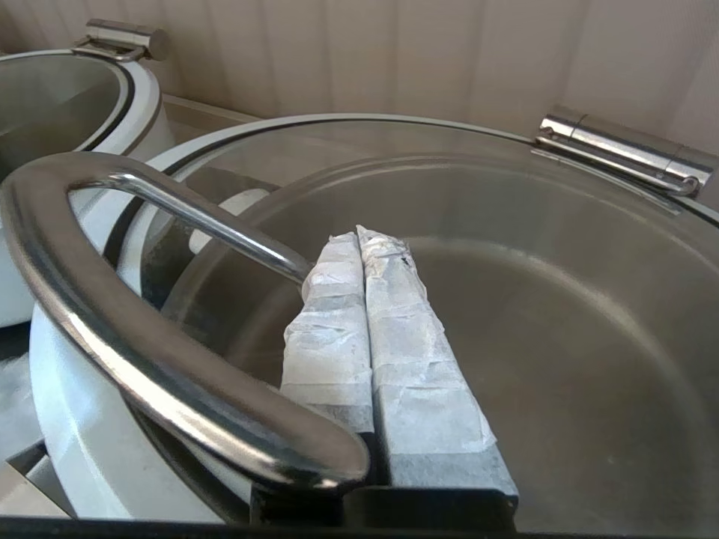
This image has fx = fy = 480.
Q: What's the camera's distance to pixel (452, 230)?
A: 0.335 metres
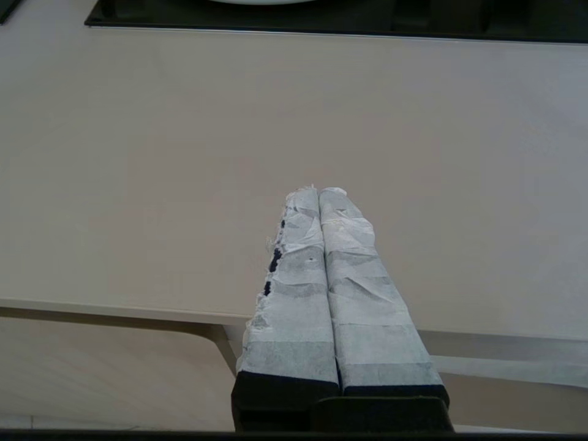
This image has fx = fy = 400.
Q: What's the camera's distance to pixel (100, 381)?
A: 0.282 metres
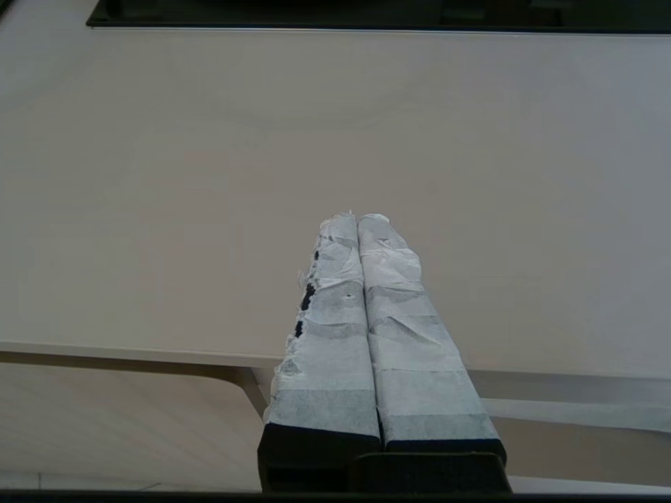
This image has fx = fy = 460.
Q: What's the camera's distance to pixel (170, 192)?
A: 0.287 metres
